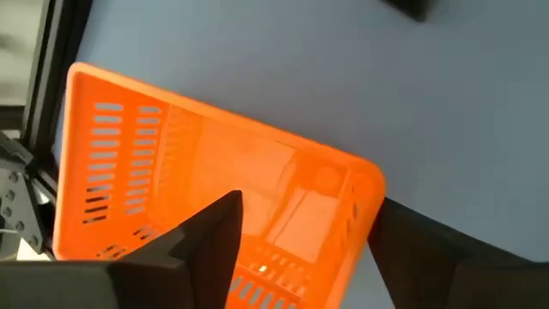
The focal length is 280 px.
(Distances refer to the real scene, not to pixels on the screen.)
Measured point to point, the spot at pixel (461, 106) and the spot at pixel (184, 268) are 13.9 cm apart.
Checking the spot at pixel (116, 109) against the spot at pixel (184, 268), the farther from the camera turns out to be the spot at pixel (116, 109).
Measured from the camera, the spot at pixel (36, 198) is 25.9 cm away.
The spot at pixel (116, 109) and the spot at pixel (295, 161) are 9.8 cm apart.
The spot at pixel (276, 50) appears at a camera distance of 16.1 cm.
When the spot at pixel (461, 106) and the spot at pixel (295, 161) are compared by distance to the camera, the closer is the spot at pixel (461, 106).
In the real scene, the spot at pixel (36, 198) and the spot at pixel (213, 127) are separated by 21.1 cm, point to point.
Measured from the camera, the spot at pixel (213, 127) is 17.7 cm away.
